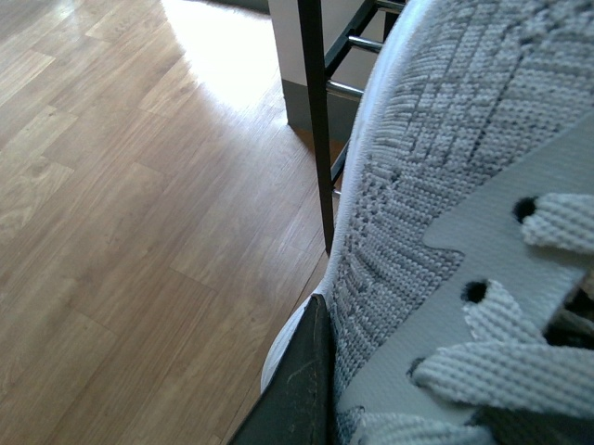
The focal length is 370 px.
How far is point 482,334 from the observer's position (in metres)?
0.060

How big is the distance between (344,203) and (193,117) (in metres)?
0.881

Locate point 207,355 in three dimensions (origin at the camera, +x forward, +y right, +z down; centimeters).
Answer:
(61.4, -14.8, 21.3)

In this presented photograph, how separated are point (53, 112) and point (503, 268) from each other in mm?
1153

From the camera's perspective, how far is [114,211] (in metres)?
0.772

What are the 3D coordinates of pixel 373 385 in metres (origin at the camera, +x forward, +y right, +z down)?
(0.065, 0.014, 0.028)

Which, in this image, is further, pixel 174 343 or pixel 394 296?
pixel 174 343

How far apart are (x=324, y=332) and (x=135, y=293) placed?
0.674 m

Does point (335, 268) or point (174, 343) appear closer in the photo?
point (335, 268)

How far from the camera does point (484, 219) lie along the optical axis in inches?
2.46

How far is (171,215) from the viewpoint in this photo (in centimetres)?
75.3

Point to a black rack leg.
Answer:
(315, 120)

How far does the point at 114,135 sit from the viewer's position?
2.907 ft

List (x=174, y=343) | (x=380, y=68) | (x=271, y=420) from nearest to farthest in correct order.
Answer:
(x=271, y=420) → (x=380, y=68) → (x=174, y=343)

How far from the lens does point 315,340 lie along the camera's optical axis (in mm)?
76

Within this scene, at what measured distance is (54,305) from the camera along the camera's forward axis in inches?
26.81

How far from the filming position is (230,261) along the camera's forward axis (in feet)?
2.255

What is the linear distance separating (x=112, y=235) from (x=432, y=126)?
0.782m
